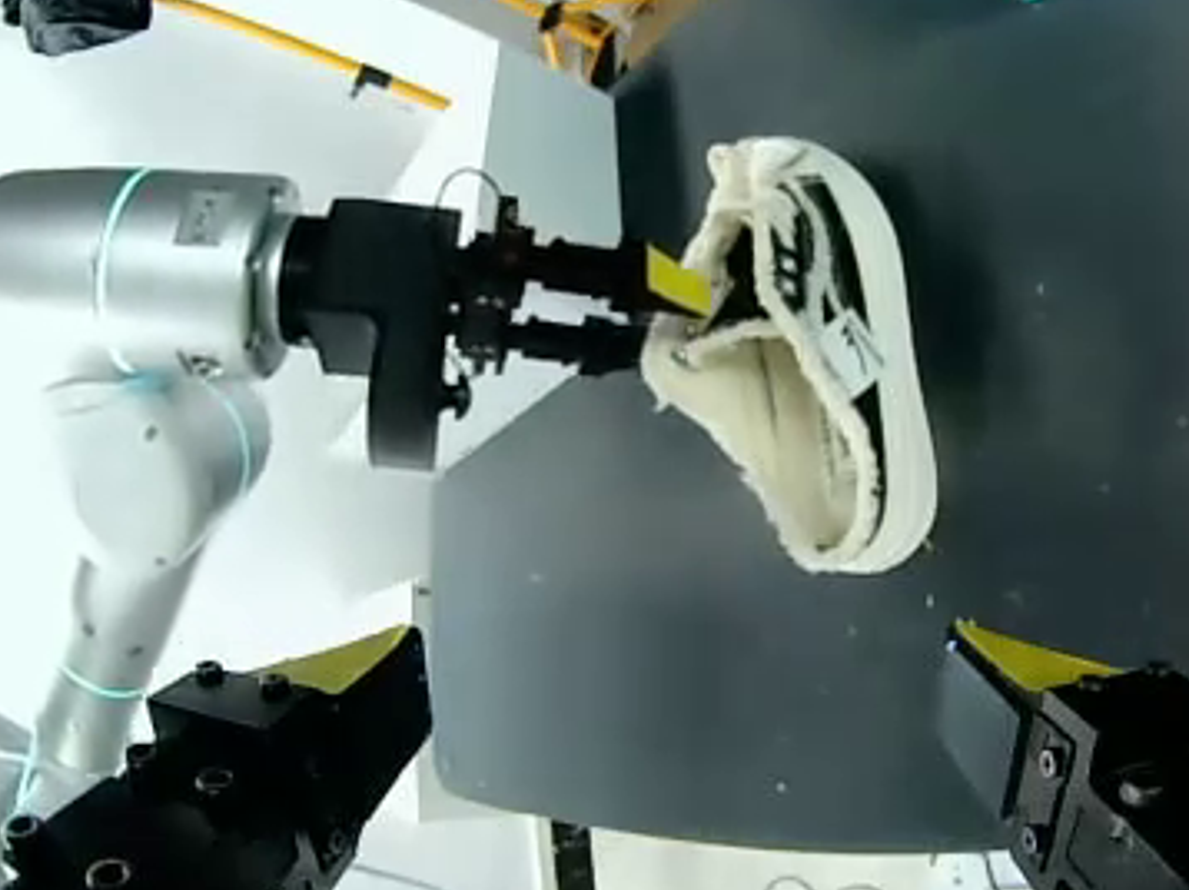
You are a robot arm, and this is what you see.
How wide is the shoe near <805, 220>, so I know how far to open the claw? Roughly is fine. 131 millimeters
